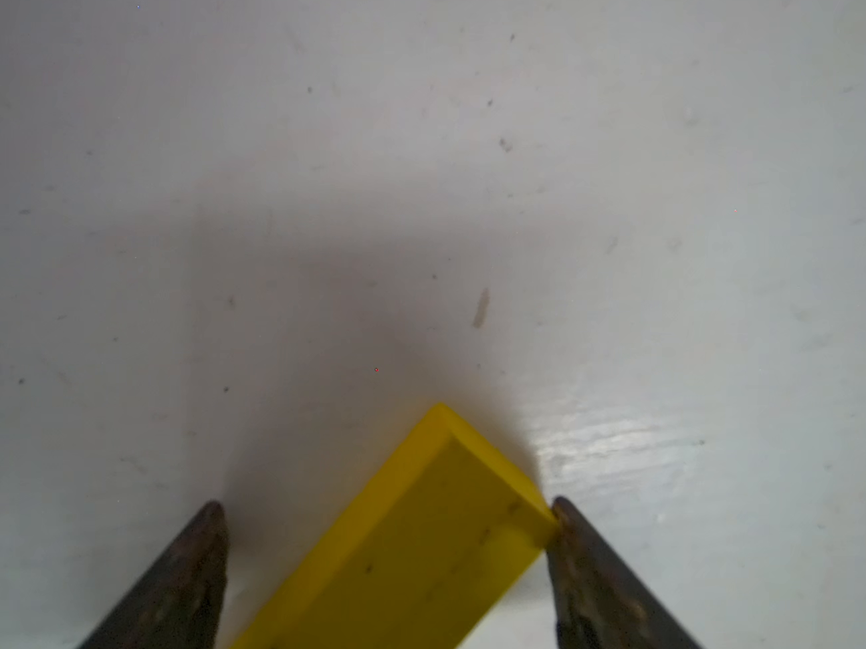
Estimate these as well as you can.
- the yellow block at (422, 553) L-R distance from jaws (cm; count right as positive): +0.7
